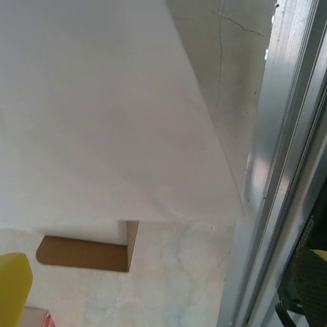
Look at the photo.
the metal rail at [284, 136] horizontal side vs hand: right
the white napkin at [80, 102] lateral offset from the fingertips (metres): left by 0.029
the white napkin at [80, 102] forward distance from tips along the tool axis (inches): 1.0
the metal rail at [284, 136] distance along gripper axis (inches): 3.2
